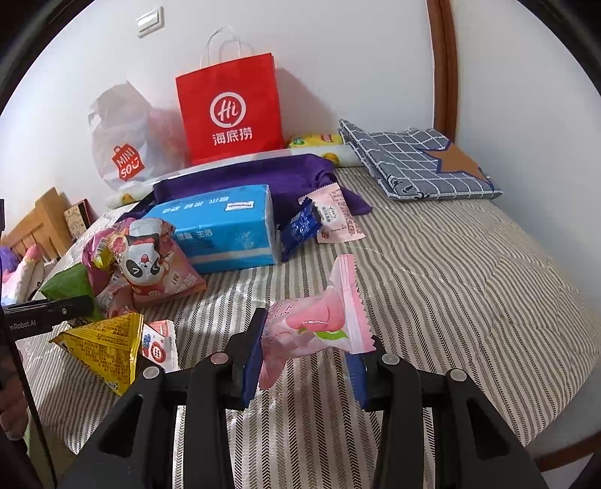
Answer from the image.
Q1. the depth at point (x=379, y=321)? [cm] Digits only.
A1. 16.0

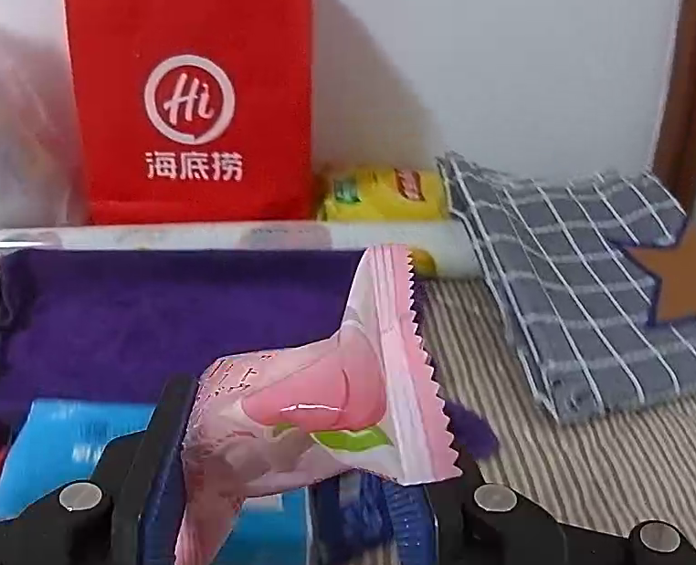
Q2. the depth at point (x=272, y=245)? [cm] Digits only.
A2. 48.4

